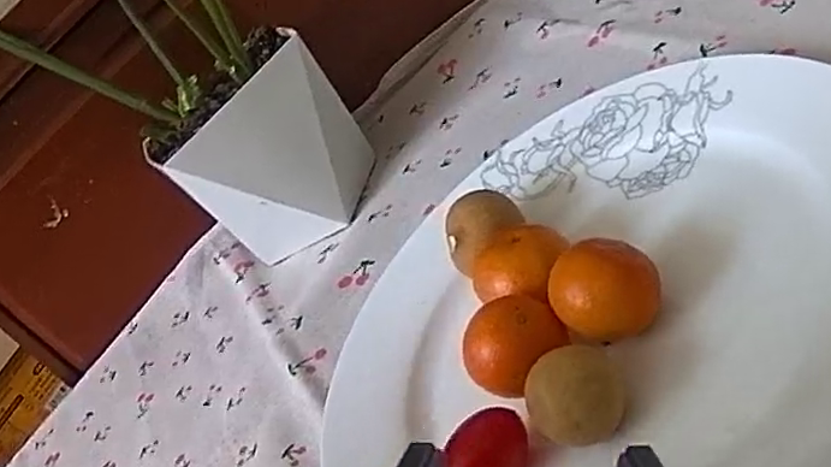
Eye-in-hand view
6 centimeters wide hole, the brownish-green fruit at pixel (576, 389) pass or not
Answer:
Yes
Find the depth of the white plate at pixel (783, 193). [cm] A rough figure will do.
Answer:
Its depth is about 25 centimeters.
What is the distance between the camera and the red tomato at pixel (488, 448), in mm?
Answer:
About 233 millimeters from the camera.
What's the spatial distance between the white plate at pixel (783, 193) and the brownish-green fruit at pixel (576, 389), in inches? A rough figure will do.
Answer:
I get 3 inches.
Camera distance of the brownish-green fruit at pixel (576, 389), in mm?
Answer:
It's about 221 millimeters away.
